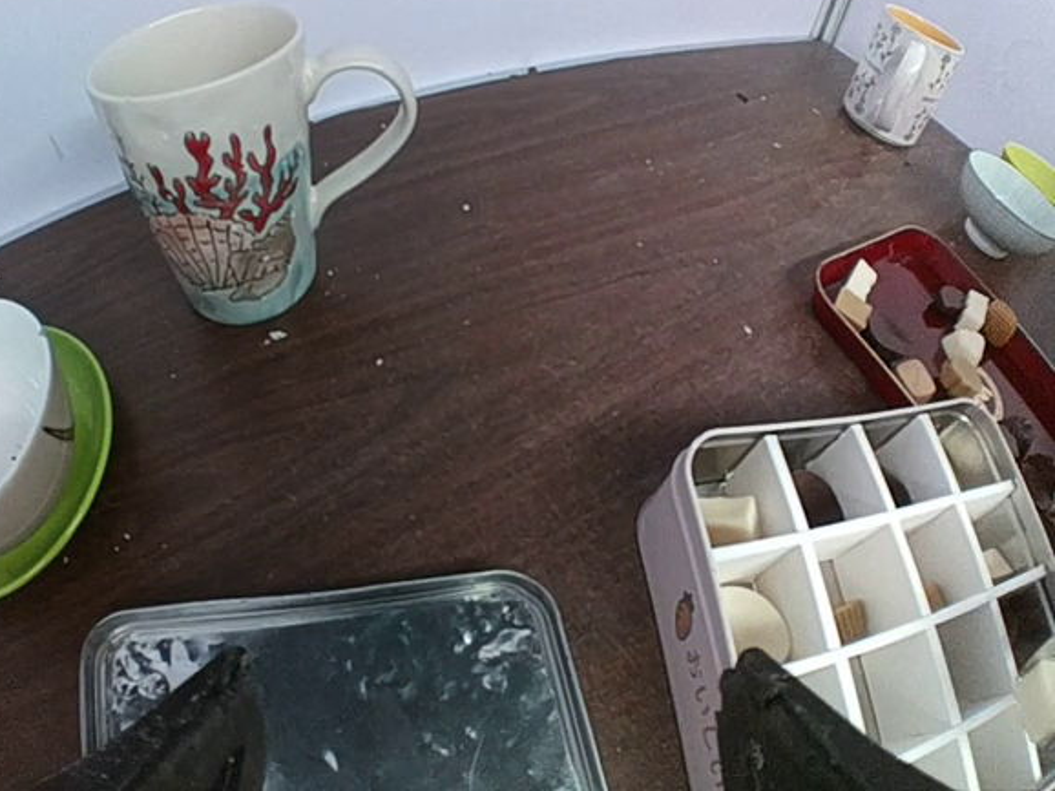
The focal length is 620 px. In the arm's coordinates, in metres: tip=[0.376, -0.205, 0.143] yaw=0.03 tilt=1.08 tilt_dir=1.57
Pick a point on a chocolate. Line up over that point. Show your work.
Chocolate: pixel (818, 497)
Where the gripper would land: (468, 737)
Offset right in the picture: about 0.158 m
Offset up in the picture: about 0.094 m
Picture right, in the arm's axes = (cos(yaw), sin(yaw)) = (cos(0.03), sin(0.03)) = (1.000, 0.030)
Picture up, in the arm's axes = (-sin(yaw), cos(yaw)) = (-0.030, 1.000)
Move = offset right * picture right + offset up * picture up = 0.158 * (1.000, 0.030) + 0.094 * (-0.030, 1.000) = (0.155, 0.099) m
New position = tip + move = (0.376, -0.205) + (0.155, 0.099) = (0.531, -0.106) m
Length of the move = sqrt(0.155^2 + 0.099^2) = 0.184 m
Lined up before the move (within 0.02 m)? 0.184 >= 0.02, so no
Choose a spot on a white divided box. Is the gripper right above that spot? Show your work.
White divided box: pixel (922, 682)
Where the gripper would land: (468, 737)
Offset right in the picture: about 0.168 m
Offset up in the picture: about -0.001 m
Picture right, in the arm's axes = (cos(yaw), sin(yaw)) = (cos(0.03), sin(0.03)) = (1.000, 0.030)
Picture up, in the arm's axes = (-sin(yaw), cos(yaw)) = (-0.030, 1.000)
Move = offset right * picture right + offset up * picture up = 0.168 * (1.000, 0.030) + (-0.001) * (-0.030, 1.000) = (0.168, 0.004) m
New position = tip + move = (0.376, -0.205) + (0.168, 0.004) = (0.544, -0.201) m
Length of the move = sqrt(0.168^2 + 0.004^2) = 0.168 m
Lined up (within 0.02 m)? 0.168 >= 0.02, so no
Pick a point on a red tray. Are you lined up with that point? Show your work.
Red tray: pixel (911, 262)
Where the gripper would land: (468, 737)
Offset right in the picture: about 0.319 m
Offset up in the picture: about 0.283 m
Picture right, in the arm's axes = (cos(yaw), sin(yaw)) = (cos(0.03), sin(0.03)) = (1.000, 0.030)
Picture up, in the arm's axes = (-sin(yaw), cos(yaw)) = (-0.030, 1.000)
Move = offset right * picture right + offset up * picture up = 0.319 * (1.000, 0.030) + 0.283 * (-0.030, 1.000) = (0.311, 0.293) m
New position = tip + move = (0.376, -0.205) + (0.311, 0.293) = (0.687, 0.088) m
Length of the move = sqrt(0.311^2 + 0.293^2) = 0.427 m
Lined up (within 0.02 m)? 0.427 >= 0.02, so no
